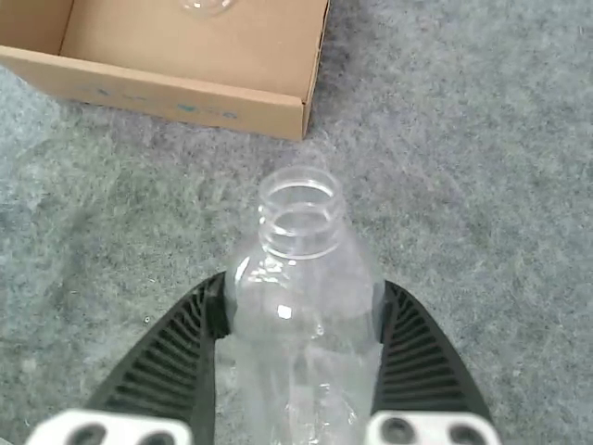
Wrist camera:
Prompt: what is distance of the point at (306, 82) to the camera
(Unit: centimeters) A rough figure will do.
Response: 26cm.

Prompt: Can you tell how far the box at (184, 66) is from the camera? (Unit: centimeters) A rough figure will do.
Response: 26cm.

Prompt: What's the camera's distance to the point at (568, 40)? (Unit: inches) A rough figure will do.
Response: 11in.

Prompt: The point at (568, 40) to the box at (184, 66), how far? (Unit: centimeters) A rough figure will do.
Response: 25cm.

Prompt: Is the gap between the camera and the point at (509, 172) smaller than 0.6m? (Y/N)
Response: Y.

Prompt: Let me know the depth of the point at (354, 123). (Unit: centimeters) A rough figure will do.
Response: 26cm.

